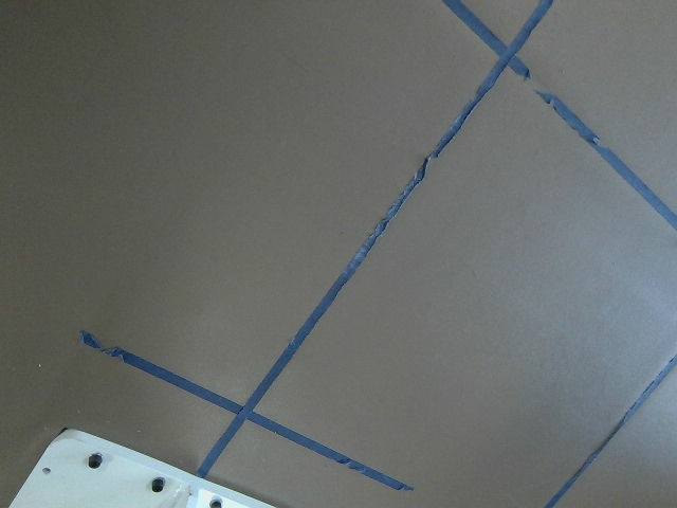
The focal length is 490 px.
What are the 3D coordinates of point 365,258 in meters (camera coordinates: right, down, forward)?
(0.024, 0.002, 0.440)

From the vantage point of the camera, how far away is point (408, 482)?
52.8 centimetres

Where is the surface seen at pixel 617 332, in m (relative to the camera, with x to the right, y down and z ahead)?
(0.300, 0.082, 0.530)

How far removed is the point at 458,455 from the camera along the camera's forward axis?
0.53m

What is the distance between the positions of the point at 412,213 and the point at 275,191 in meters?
0.12

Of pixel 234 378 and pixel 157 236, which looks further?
pixel 234 378

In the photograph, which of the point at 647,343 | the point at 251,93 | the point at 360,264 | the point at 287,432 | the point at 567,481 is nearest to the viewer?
the point at 251,93

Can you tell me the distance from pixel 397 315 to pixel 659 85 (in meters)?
0.32

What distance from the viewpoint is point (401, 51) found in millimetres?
393

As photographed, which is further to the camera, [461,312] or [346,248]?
[461,312]

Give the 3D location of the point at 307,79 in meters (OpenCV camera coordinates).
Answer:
(-0.025, -0.138, 0.384)

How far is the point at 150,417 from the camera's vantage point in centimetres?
44.0

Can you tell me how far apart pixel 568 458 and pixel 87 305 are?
21.18 inches

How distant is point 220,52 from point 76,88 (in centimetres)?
10.6

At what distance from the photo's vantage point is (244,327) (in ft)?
1.43

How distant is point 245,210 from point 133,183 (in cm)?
8.7

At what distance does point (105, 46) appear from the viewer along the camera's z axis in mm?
348

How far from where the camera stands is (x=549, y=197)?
0.46 meters

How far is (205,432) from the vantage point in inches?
17.98

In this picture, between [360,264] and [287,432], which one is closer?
[360,264]

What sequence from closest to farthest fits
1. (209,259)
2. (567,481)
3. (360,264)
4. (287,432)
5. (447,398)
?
(209,259) → (360,264) → (287,432) → (447,398) → (567,481)

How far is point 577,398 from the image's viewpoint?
0.55m

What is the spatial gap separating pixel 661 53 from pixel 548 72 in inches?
4.56
